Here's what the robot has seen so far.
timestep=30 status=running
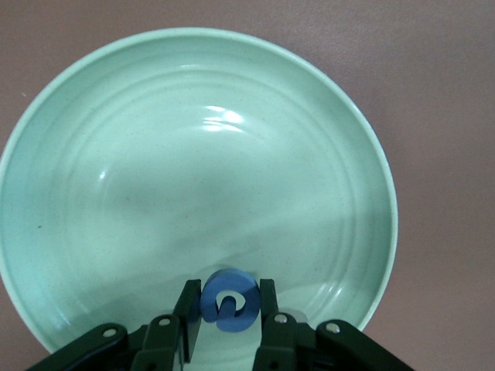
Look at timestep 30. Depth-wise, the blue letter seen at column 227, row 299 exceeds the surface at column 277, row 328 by 0.033 m.
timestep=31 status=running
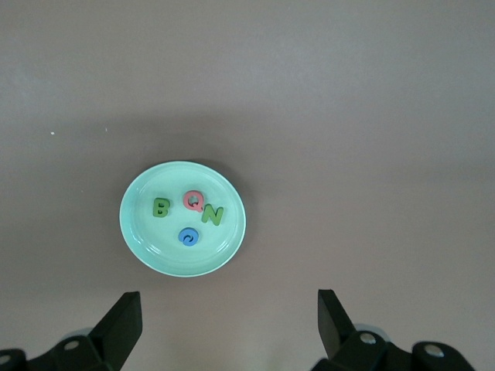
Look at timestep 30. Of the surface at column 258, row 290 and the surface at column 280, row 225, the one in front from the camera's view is the surface at column 258, row 290.
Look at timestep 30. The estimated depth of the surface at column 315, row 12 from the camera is 0.152 m.
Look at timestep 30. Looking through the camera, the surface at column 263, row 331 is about 0.111 m away.
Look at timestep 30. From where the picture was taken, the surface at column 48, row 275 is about 0.156 m away.
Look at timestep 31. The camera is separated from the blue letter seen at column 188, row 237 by 0.496 m.
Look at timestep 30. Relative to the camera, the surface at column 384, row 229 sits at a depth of 0.151 m.
